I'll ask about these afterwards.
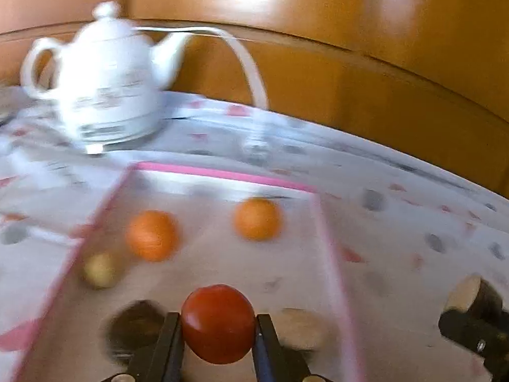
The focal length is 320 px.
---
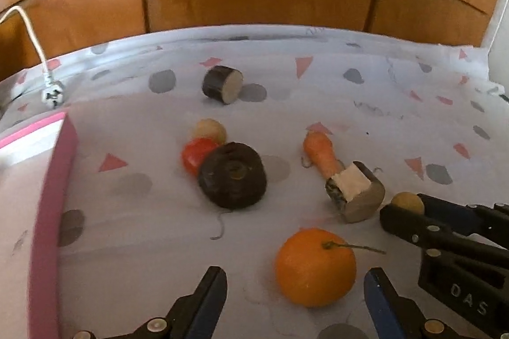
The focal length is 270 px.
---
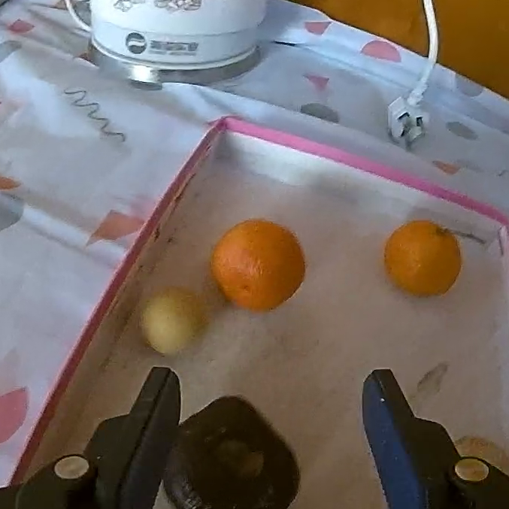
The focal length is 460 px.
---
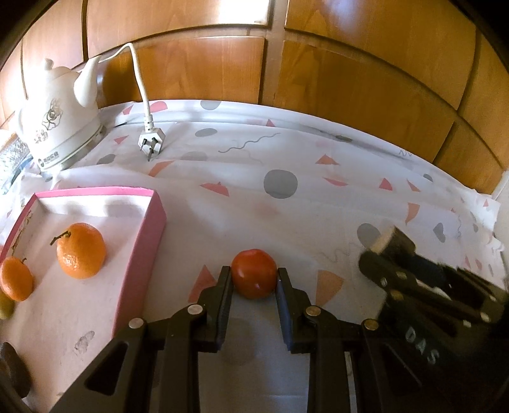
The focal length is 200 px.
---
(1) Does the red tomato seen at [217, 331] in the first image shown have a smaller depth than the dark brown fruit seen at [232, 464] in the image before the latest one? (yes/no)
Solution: Yes.
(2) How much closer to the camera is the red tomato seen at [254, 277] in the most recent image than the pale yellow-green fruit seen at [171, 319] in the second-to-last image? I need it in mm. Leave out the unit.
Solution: 64
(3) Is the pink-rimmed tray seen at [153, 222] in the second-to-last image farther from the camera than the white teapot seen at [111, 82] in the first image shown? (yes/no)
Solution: No.
